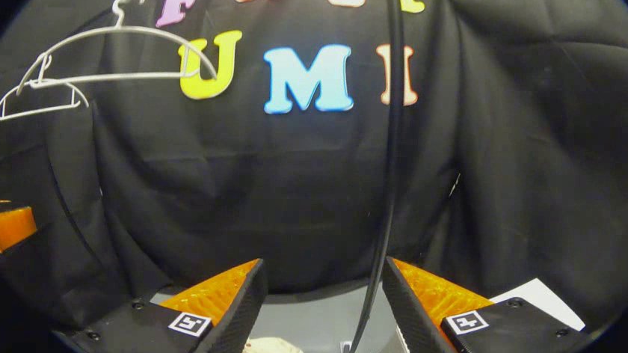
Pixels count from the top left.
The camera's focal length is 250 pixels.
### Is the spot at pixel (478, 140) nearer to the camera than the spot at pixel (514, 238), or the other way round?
The spot at pixel (514, 238).

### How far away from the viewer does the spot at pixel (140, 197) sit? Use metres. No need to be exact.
0.87 m.

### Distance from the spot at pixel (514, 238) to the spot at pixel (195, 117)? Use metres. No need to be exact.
1.28 m.

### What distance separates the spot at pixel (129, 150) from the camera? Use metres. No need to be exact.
0.82 m.

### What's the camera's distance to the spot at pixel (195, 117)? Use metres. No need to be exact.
0.83 m.

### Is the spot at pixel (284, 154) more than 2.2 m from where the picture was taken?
No.

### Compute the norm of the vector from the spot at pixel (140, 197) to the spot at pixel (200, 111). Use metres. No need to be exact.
0.52 m.

